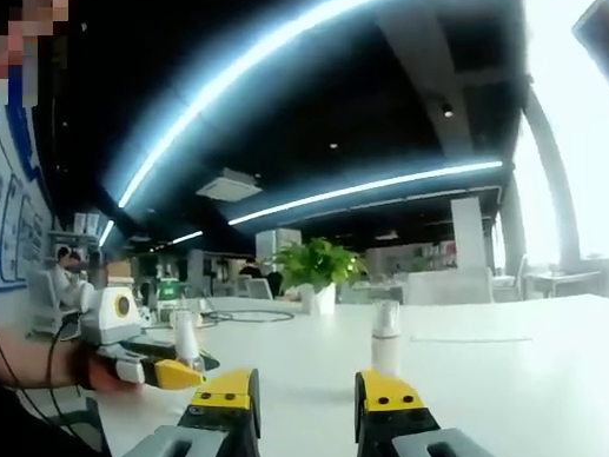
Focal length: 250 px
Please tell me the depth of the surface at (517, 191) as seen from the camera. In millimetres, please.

Roughly 2935 millimetres.

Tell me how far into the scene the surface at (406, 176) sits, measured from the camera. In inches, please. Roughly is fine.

Roughly 147 inches.

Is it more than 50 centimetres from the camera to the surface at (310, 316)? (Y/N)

Y.

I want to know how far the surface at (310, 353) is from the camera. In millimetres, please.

Roughly 445 millimetres.

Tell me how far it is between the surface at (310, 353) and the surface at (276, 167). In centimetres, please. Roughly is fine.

Roughly 357 centimetres.

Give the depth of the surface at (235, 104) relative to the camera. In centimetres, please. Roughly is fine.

Roughly 249 centimetres.

